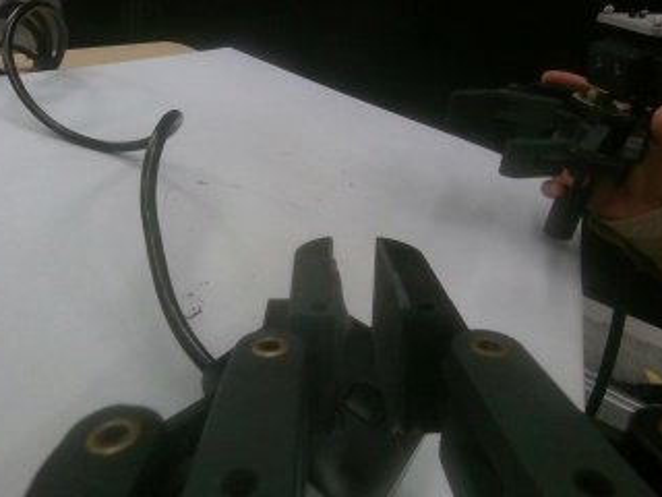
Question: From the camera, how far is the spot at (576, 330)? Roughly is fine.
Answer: Approx. 30 cm

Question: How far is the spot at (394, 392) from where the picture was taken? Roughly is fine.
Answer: Approx. 8 cm

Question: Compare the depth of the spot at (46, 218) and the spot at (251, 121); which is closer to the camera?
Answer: The spot at (46, 218)

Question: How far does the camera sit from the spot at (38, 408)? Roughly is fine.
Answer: Approx. 16 cm

